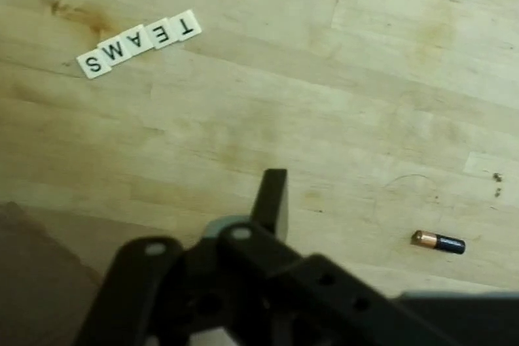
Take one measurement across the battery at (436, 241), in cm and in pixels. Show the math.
True size ≈ 5.3 cm
Endpoints: (412, 236), (465, 248)
Size in the image = √((465 − 412)² + (248 − 236)²) = 54 px
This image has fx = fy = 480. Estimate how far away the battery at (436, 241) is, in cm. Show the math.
Depth = focal length × true size / size in the image = 480 × 5.3 / 54 = 47.1 cm
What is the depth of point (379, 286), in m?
0.483
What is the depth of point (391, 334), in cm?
7.5
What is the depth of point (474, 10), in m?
0.388
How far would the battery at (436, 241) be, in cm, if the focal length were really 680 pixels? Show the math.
Depth = focal length × true size / size in the image = 680 × 5.3 / 54 = 66.7 cm
